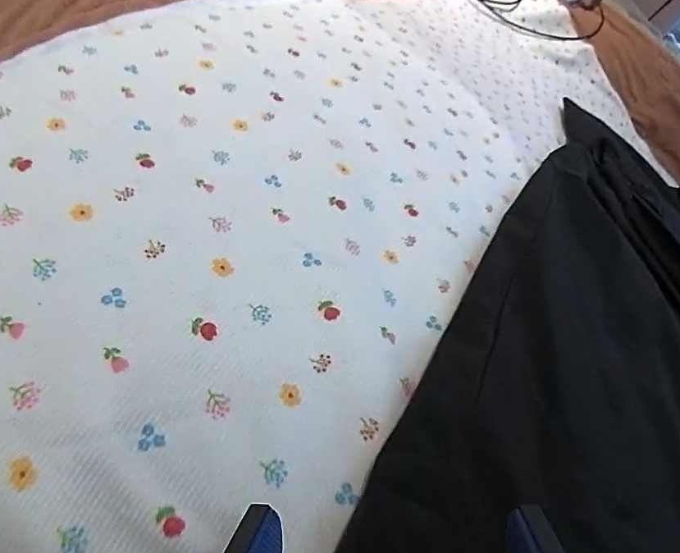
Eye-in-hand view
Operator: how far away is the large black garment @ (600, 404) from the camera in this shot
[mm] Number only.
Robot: 195
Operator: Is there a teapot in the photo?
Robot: No, there is no teapot in the photo.
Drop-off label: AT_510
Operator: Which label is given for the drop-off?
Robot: The drop-off label is AT_510.
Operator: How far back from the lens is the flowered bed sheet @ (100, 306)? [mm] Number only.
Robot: 120
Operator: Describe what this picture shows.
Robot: A black piece of clothing or cloth lies on a white fabric printed with small colorful flowers and berries, with a brown surface and a dark cable near the top and two gripper tips at the bottom.
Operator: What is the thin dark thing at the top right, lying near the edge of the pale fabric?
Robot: A loop of black cable
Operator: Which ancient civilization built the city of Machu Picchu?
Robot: The Inca civilization built Machu Picchu.
